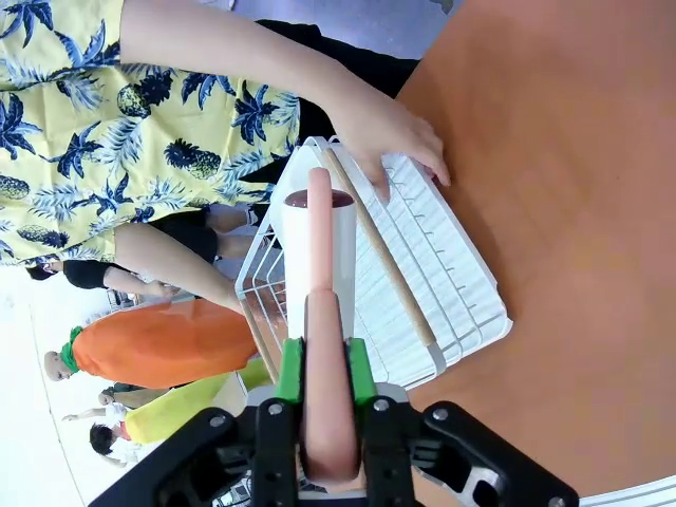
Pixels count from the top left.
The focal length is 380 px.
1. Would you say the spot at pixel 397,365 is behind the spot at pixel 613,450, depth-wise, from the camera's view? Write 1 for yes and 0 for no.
1
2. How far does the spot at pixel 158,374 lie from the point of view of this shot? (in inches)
78.5 in.
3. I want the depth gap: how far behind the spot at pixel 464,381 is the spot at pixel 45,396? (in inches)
127.4 in.
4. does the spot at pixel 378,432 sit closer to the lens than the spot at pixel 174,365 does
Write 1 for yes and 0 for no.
1
